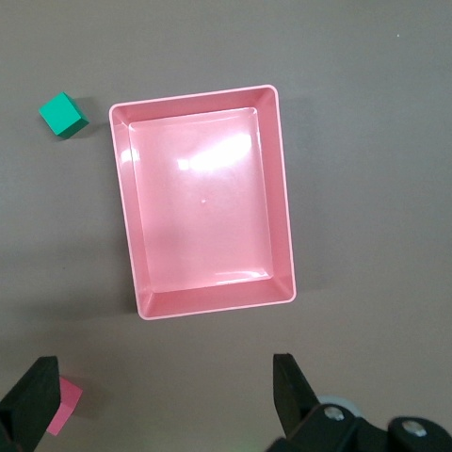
For the pink tray at <200, 159> to end up at the green cube at <61, 113>, does it shift right or left?
(A) right
(B) left
(B)
Is the 3 centimetres opening of the gripper too small for the green cube at <61, 113>?
(A) Yes
(B) No
(A)
